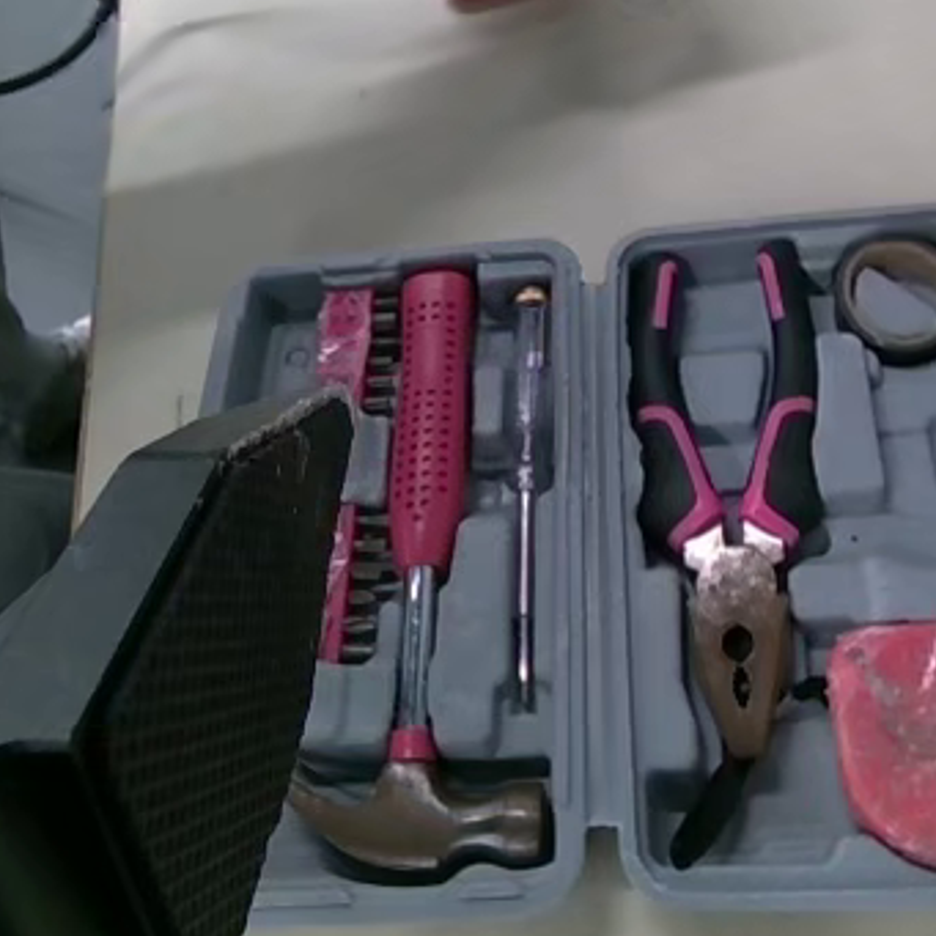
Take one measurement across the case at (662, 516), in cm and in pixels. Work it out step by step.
Actual size ≈ 19.4 cm
Opposite edges: (639, 237), (696, 907)
Size in the image = √((696 - 639)² + (907 - 237)²) = 672 px
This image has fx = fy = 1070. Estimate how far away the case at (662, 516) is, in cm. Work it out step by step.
Distance = focal length · actual size / size in the image = 1070 · 19.4 / 672 = 30.9 cm
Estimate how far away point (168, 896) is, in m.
0.063
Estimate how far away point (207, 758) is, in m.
0.067
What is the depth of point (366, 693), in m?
0.283
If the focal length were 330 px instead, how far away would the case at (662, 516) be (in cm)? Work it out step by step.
Distance = focal length · actual size / size in the image = 330 · 19.4 / 672 = 9.5 cm
